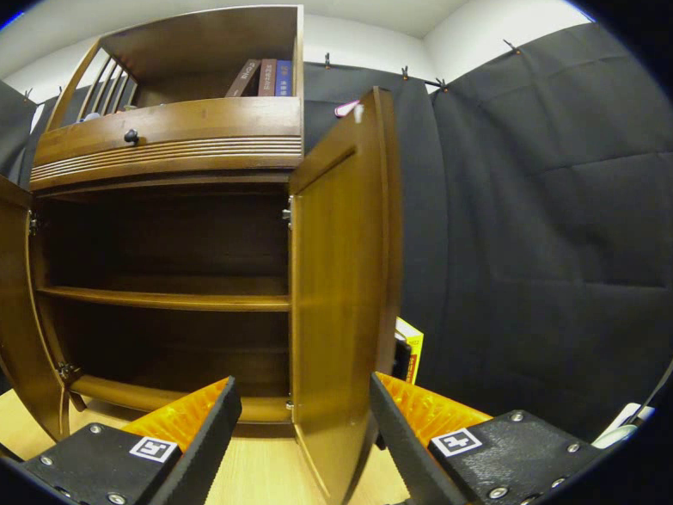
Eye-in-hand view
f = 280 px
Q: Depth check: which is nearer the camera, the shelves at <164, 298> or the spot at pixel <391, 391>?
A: The spot at pixel <391, 391>
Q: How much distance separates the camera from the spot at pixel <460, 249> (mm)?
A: About 1000 millimeters
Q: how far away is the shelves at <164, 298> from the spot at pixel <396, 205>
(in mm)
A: About 460 millimeters
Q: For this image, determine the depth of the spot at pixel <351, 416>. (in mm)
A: About 186 millimeters
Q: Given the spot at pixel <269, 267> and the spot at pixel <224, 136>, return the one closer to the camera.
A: The spot at pixel <224, 136>
